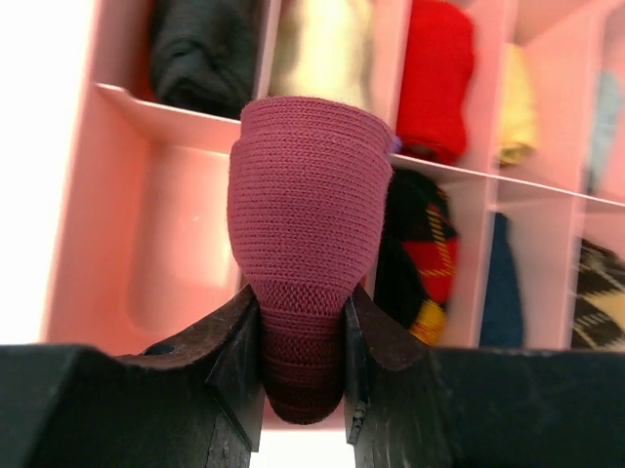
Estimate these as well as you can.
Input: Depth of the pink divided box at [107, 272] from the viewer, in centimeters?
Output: 17.7 centimeters
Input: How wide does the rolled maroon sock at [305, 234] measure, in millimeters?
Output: 40 millimeters
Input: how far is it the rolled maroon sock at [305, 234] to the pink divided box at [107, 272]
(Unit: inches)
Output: 4.9 inches
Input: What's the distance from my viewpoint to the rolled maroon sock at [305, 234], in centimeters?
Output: 10.0 centimeters
